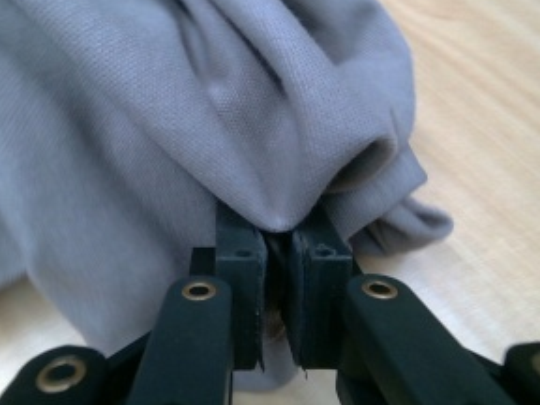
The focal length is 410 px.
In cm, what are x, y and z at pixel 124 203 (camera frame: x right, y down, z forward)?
(-3.4, 0.0, 9.2)

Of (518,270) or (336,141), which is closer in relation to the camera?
(336,141)

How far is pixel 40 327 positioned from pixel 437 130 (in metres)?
0.144

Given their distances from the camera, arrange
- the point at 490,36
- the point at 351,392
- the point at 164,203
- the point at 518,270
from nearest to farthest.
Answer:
1. the point at 351,392
2. the point at 164,203
3. the point at 518,270
4. the point at 490,36

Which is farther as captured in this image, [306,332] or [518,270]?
[518,270]

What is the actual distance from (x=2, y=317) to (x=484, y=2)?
219mm

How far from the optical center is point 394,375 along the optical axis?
5.5 cm

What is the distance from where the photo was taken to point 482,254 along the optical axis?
0.137 m

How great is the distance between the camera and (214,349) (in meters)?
0.056

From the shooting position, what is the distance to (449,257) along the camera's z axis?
0.444ft

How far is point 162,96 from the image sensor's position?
0.081 m

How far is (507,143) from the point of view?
0.157 meters

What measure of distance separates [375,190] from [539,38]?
141 mm

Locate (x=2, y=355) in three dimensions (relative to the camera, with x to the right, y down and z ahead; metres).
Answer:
(-0.060, 0.034, 0.087)

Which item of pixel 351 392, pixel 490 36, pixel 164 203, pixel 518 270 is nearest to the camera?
pixel 351 392

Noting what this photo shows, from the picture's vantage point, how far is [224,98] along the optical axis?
90 mm

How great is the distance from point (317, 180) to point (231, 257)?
24mm

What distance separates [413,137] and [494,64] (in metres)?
0.054

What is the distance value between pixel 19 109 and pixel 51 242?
3.2 cm

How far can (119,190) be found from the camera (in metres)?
0.093

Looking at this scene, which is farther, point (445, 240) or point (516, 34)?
point (516, 34)

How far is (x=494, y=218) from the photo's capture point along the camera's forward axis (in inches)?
5.65

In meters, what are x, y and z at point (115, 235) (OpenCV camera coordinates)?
(-0.035, 0.007, 0.090)
